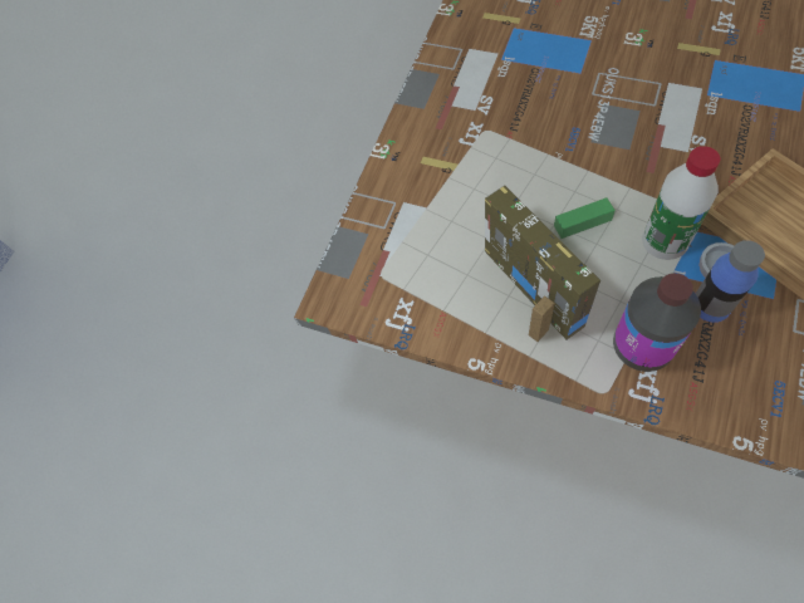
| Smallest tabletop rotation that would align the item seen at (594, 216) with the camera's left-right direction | 19 deg |
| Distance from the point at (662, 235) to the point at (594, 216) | 3.4 inches |
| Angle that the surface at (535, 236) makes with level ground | 1 deg |
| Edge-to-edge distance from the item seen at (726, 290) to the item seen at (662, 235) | 1.9 inches |
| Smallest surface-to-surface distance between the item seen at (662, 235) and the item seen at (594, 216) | 1.6 inches |
